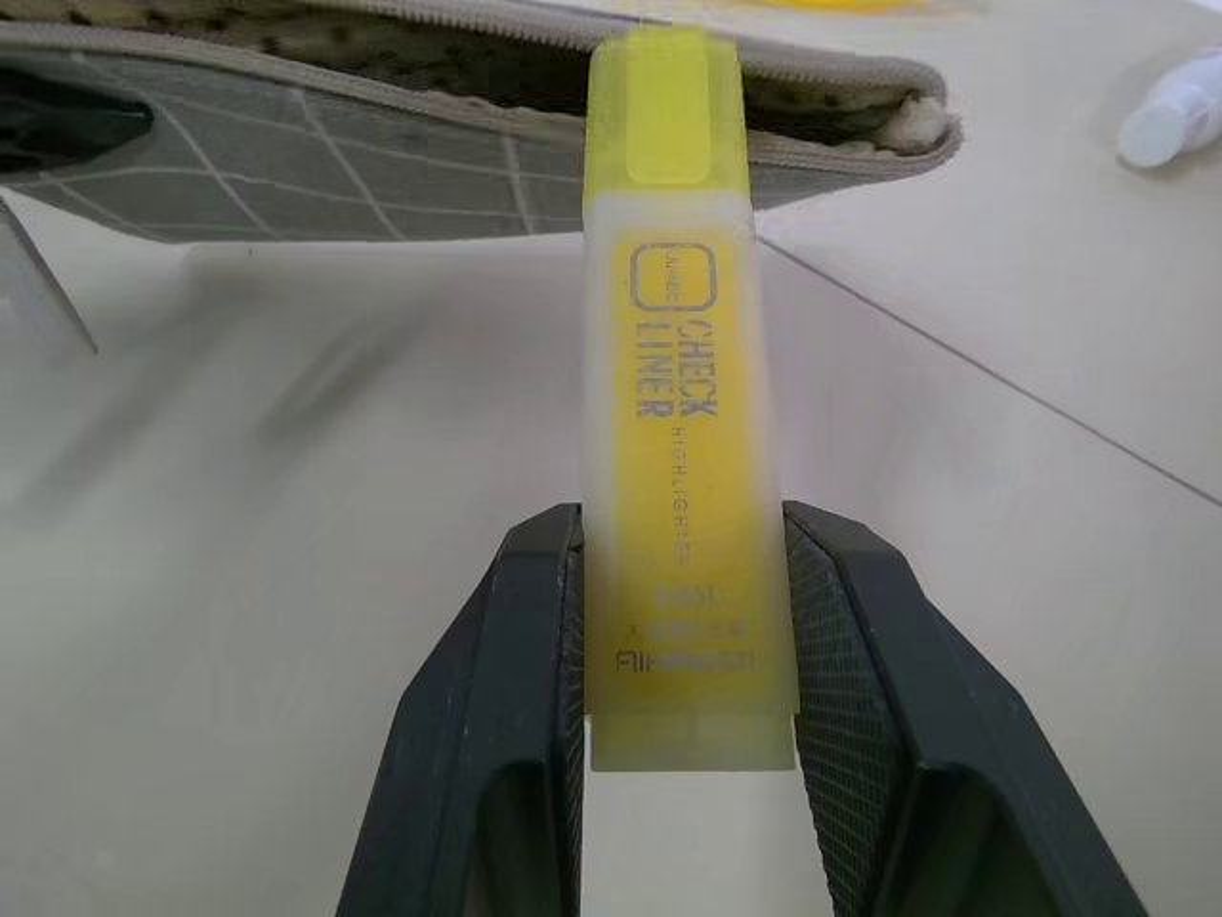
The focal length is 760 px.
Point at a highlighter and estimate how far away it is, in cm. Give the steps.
Location: (682, 383)
Edge pixels: (587, 401), (768, 398)
Apparent span = √((768 − 587)² + (401 − 398)²) = 181 px
Actual span ≈ 2.3 cm
Depth = focal length × actual span ÷ apparent span = 760 × 2.3 ÷ 181 = 9.7 cm
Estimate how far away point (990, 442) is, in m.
0.242
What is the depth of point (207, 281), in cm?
24.9
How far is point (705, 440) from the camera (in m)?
0.092
